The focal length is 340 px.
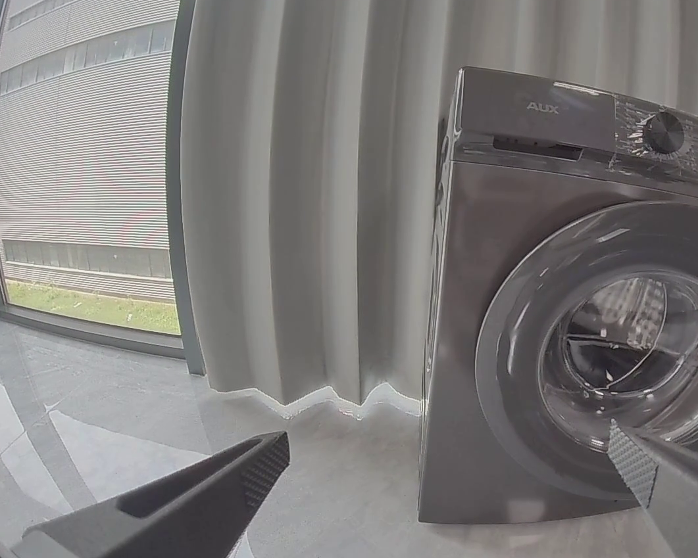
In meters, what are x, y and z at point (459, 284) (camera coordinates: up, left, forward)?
(-0.008, -0.148, 0.446)

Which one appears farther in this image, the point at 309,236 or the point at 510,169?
the point at 309,236

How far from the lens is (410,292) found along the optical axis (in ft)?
2.93

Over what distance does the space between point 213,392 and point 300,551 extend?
630 millimetres

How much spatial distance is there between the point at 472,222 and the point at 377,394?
76.3 centimetres

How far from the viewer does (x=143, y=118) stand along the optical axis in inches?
42.31

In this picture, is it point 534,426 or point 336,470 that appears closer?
point 534,426

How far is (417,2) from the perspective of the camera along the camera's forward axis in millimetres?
661

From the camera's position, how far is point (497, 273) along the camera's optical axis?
0.43m

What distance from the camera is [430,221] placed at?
0.81 meters

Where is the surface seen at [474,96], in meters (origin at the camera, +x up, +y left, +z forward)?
(0.225, -0.144, 0.366)

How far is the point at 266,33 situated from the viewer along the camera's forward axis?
73.0cm

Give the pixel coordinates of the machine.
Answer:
[601, 284]

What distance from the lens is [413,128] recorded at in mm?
775

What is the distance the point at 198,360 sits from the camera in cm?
114.9

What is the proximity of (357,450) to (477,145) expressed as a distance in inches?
31.09

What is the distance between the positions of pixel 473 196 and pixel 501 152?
6.7 cm

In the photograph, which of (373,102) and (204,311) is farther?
(204,311)
